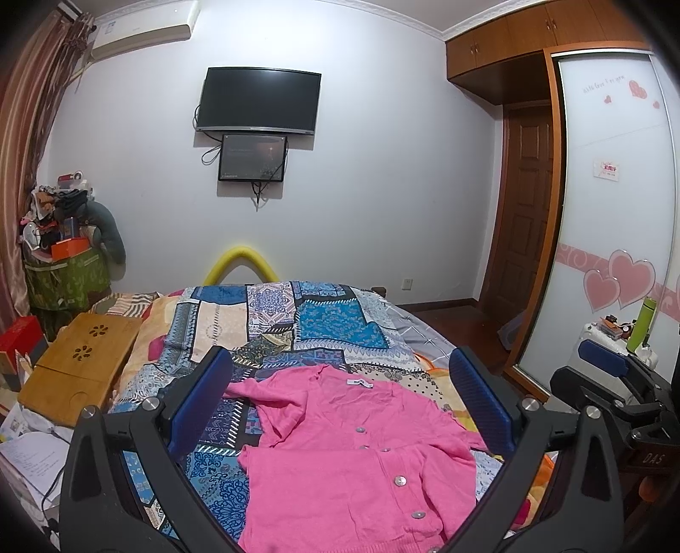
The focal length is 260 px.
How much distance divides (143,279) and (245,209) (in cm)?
85.4

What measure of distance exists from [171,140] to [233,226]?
2.325 feet

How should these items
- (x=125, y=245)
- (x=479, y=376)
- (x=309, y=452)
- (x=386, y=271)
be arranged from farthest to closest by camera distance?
(x=386, y=271), (x=125, y=245), (x=309, y=452), (x=479, y=376)

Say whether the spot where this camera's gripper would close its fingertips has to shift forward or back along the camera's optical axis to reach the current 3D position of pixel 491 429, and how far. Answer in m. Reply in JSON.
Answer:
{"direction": "back", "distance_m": 0.062}

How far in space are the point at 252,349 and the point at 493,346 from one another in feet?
5.812

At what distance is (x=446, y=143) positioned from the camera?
70.77 inches

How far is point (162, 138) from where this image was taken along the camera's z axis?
3.830 ft

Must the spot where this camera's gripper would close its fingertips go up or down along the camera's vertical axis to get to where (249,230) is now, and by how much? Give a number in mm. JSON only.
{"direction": "up", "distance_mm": 311}

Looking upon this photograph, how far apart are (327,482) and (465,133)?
7.916ft

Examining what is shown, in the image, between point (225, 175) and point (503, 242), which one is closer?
point (225, 175)

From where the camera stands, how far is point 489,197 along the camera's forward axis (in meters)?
2.117

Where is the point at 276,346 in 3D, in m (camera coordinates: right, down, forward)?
(-0.167, 0.188, 0.656)

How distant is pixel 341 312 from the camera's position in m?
0.860

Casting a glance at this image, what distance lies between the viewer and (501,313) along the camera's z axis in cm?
204.3

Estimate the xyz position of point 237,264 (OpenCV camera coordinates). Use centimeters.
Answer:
(-65.7, -6.6, 158.6)

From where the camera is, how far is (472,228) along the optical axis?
2.154 meters

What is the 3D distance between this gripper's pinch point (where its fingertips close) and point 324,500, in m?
0.232

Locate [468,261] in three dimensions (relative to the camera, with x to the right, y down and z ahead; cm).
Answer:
(120.8, -12.5, 226.6)

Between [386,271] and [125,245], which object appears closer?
[125,245]

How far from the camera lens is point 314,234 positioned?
1702mm

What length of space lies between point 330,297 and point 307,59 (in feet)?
5.062

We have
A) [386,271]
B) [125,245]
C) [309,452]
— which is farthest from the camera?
[386,271]

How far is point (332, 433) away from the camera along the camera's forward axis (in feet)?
1.164

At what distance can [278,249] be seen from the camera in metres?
1.650

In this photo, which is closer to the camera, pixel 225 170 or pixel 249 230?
pixel 225 170

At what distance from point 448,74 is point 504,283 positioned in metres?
1.902

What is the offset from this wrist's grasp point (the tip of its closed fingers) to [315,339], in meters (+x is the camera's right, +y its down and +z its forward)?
(-0.064, 0.128, 0.516)
